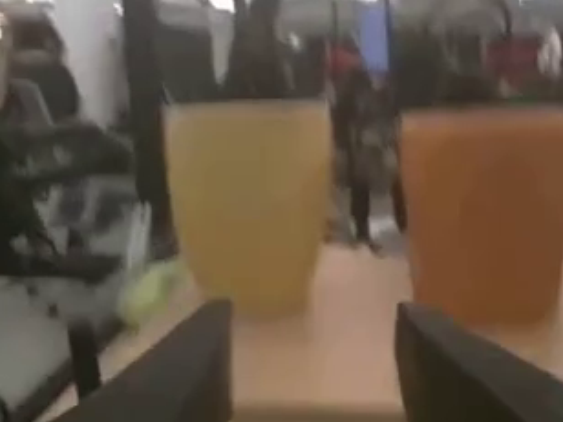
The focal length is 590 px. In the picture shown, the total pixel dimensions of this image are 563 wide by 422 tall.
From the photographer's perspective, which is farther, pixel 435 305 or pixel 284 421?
pixel 435 305

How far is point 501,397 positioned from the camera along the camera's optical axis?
0.072 meters

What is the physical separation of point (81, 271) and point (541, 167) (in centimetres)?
70.7

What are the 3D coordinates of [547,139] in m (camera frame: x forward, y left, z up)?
(0.262, -0.114, 0.030)

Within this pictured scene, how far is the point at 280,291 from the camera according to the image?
0.309m

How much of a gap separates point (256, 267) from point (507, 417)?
233 mm

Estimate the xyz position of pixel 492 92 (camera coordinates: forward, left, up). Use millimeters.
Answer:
(633, -218, 122)

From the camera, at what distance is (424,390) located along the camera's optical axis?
92 millimetres

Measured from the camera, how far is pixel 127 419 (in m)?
0.064

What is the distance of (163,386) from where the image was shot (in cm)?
7.4

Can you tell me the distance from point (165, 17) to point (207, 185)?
1.800ft

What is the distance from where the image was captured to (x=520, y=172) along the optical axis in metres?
0.264

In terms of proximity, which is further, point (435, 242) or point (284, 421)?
point (435, 242)

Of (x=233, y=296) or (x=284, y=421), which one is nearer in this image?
(x=284, y=421)

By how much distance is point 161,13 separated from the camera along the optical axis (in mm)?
756

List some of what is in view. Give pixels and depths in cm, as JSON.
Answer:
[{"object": "amber cup", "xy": [251, 200], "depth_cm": 28.9}]

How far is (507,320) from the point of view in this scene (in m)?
0.284

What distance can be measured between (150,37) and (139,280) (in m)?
0.301
